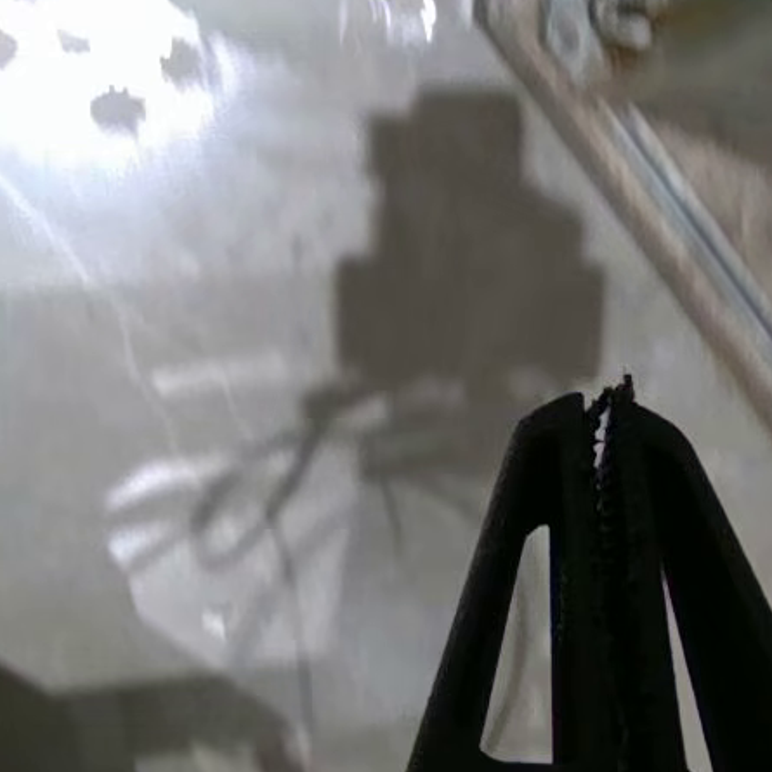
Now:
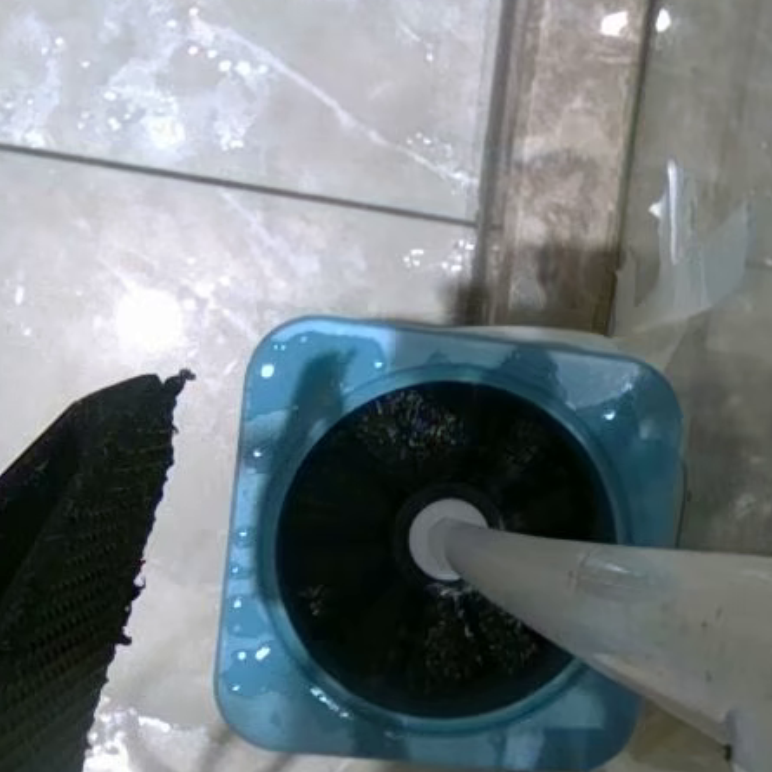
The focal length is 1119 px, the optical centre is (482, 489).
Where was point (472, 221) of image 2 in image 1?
out of view
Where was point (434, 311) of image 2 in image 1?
out of view
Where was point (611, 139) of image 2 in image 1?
out of view
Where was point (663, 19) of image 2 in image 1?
out of view
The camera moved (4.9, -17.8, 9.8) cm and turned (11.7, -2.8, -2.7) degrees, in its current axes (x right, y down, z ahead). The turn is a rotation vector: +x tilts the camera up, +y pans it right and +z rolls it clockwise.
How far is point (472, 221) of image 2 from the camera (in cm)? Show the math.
Same point in image 1: out of view, so can't triangulate
Depth by eye ≈ 43.8 cm
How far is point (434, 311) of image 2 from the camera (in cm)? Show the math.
Same point in image 1: out of view, so can't triangulate
Depth by eye ≈ 42.8 cm
